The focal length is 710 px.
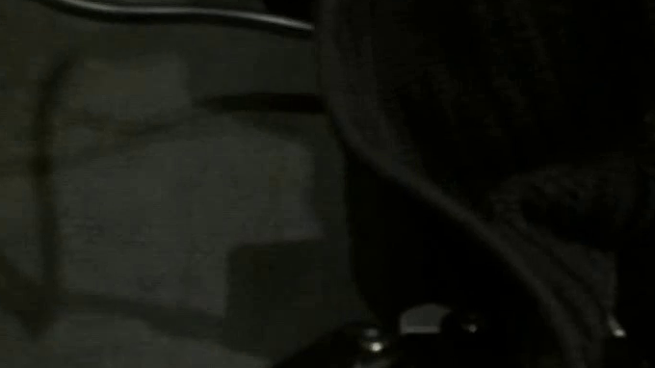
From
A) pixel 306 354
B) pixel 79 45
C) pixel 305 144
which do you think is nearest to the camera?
pixel 306 354

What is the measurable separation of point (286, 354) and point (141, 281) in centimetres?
4.8

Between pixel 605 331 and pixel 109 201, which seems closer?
pixel 605 331

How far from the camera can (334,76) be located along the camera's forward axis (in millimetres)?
133

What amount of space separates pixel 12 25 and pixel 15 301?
8.4 centimetres

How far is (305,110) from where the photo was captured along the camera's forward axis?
0.20 metres

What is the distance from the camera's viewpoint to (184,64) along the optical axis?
20.8cm

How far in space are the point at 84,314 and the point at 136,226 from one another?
0.101ft

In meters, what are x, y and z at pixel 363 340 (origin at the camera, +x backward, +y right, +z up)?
(-0.118, 0.006, -0.027)

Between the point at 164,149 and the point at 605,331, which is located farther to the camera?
the point at 164,149

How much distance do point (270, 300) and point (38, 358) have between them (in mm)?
76

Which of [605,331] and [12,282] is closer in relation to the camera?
[605,331]

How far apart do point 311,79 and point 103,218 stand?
2.92 inches

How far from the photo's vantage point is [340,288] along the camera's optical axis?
0.625 feet

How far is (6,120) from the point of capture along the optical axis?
0.22m

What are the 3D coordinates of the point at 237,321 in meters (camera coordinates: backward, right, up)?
(-0.198, -0.025, -0.039)

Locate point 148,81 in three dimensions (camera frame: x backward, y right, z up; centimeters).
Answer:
(-21.1, -5.2, 3.0)

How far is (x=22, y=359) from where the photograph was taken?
0.22 metres

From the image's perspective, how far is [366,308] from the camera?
188 mm

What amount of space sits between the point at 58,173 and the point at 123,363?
60 mm

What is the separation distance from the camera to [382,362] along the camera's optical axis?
114mm

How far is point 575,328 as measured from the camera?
11.6 cm

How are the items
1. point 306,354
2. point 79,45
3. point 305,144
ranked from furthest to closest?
point 79,45 > point 305,144 > point 306,354
